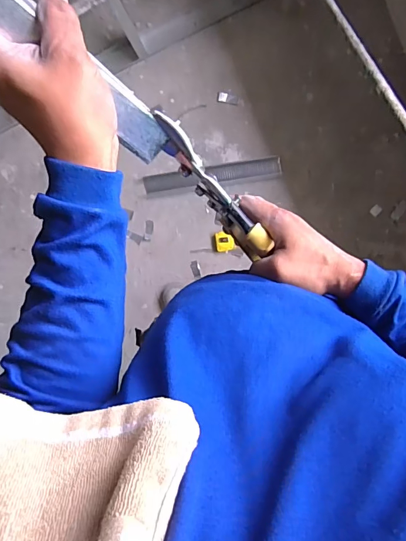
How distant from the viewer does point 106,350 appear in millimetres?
355

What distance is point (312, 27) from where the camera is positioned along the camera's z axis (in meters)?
1.286

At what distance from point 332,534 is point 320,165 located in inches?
51.98

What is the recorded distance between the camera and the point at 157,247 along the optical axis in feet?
4.652

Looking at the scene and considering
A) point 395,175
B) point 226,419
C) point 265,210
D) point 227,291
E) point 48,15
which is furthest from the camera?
point 395,175

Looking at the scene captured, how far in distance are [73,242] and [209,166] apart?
1138mm

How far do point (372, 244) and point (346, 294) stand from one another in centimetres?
105.2

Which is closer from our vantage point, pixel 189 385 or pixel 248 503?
pixel 248 503

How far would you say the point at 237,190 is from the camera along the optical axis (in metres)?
1.340

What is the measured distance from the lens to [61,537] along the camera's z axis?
0.183 metres

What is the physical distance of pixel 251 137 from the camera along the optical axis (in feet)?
4.436

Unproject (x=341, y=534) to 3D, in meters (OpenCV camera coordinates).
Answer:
(0.066, 0.126, 0.170)

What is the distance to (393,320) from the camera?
0.349m

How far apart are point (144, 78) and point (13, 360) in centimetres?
127.9

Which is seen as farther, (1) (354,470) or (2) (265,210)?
(2) (265,210)

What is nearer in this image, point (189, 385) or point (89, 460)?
point (89, 460)

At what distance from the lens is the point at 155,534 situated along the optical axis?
17.5 cm

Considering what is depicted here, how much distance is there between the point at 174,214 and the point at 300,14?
75.9 centimetres

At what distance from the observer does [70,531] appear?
0.185 meters

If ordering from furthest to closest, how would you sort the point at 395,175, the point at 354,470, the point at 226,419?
the point at 395,175 → the point at 226,419 → the point at 354,470

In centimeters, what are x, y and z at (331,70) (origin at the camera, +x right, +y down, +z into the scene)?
(41.8, -64.4, 126.9)

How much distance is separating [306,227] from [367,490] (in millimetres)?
252

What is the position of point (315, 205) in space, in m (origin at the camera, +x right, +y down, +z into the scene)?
(0.405, -0.232, 1.374)
